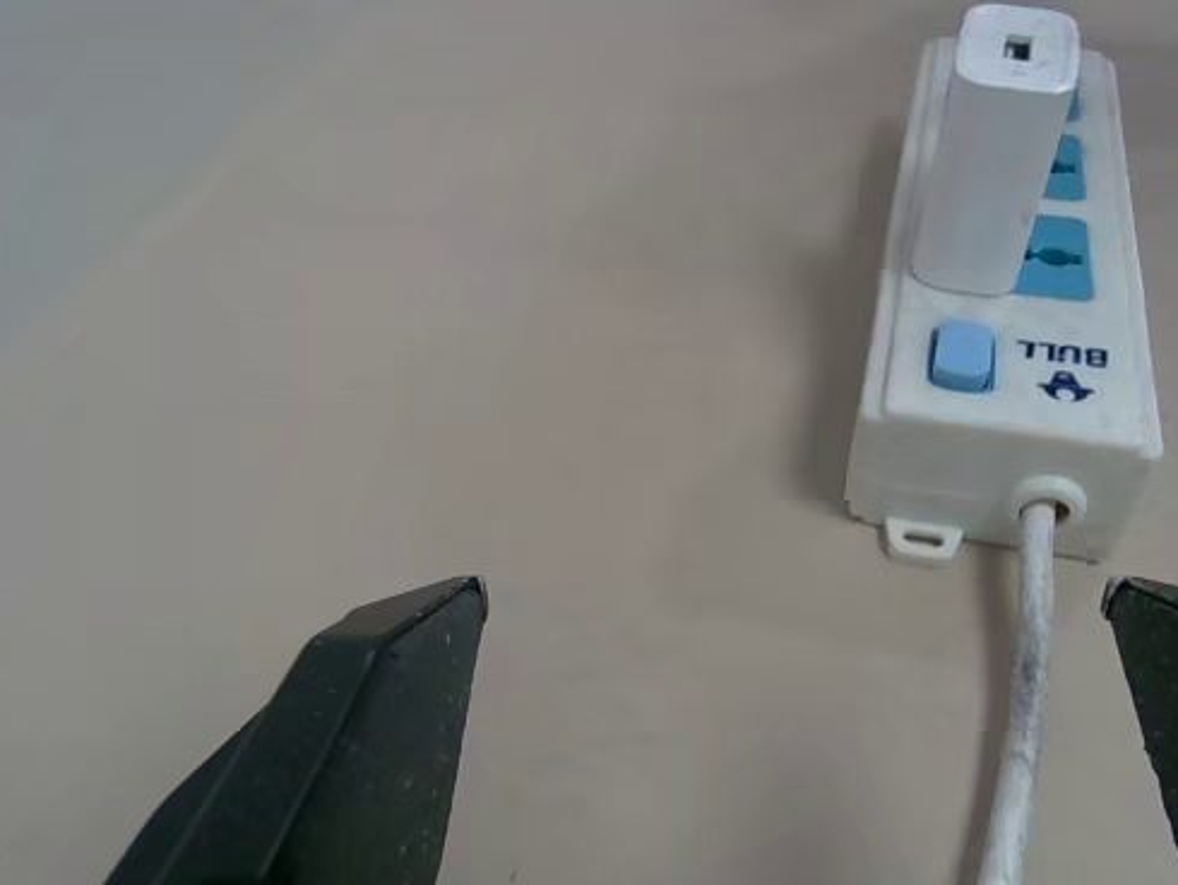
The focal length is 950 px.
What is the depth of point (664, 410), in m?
0.198
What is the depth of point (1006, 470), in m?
0.170
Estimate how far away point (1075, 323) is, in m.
0.179
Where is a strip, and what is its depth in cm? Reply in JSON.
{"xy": [1003, 323], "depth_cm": 18.0}
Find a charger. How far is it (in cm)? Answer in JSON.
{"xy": [996, 152], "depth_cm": 16.4}
